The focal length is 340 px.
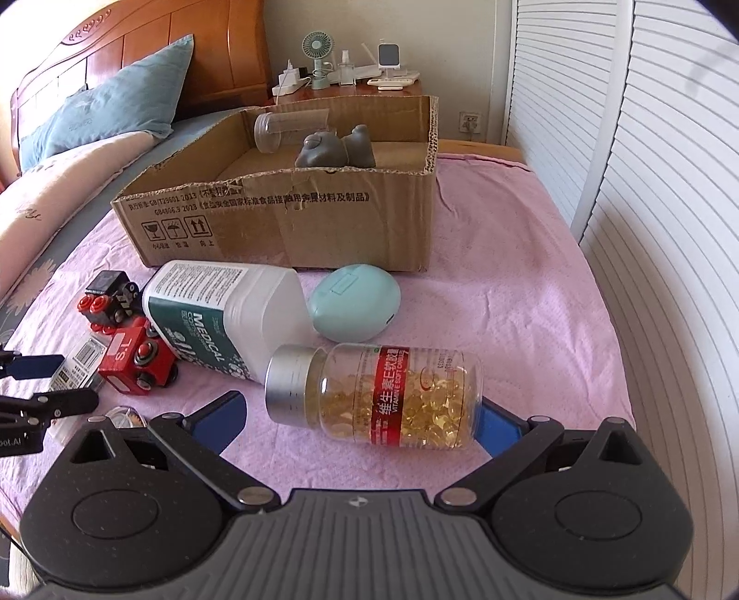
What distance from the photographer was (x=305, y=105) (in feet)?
1.196

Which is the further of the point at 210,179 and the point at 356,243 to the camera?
the point at 210,179

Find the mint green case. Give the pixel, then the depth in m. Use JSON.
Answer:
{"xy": [354, 303], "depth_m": 0.198}

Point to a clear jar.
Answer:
(291, 127)

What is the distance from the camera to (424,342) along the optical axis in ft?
0.658

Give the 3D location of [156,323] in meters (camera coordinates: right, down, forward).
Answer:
(-0.113, 0.004, 0.168)

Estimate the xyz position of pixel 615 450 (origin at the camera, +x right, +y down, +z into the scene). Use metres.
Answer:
(0.067, 0.035, 0.066)

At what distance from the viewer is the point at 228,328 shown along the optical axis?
14.8 centimetres

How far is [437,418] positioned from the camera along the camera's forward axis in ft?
0.400

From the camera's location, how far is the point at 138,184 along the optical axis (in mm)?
243

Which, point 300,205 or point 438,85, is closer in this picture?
point 300,205

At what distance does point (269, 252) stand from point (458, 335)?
14.1 cm

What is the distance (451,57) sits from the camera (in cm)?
94.9

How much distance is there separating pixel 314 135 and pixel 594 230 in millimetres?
499

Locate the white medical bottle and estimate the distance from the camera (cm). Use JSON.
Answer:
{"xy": [227, 314], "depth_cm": 14.6}

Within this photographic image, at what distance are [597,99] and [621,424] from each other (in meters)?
0.680

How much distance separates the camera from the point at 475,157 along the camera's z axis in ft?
1.191

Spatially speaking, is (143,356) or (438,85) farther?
(438,85)

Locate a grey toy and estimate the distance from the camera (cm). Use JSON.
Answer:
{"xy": [337, 148], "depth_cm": 28.1}

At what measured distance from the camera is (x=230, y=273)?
159 millimetres

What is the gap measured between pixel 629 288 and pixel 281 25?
4.320 ft
